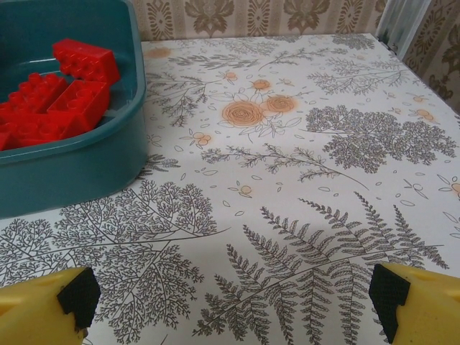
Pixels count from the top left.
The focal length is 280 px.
What left-right shift would put the TCP in line with the red lego near <88, 62>?
[a] left 14 centimeters [b] right 14 centimeters
[a]
Robot, how far are your fingertips from the teal tray near <83, 168>?
[a] 26 centimeters [b] 13 centimeters
[b]
Tell me whether the red lego near <88, 62> is above or below the gripper axis in the wrist view, and how far.
[a] down 5 centimeters [b] up 5 centimeters
[b]
